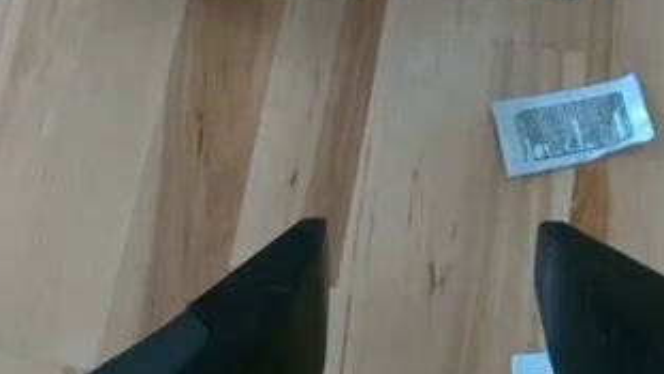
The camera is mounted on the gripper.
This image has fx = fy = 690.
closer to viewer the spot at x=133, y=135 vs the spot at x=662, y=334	the spot at x=662, y=334
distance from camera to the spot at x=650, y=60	28.0 centimetres
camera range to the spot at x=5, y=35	31.2 centimetres
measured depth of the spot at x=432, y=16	29.3 centimetres
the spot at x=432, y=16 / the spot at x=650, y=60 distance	9.4 centimetres
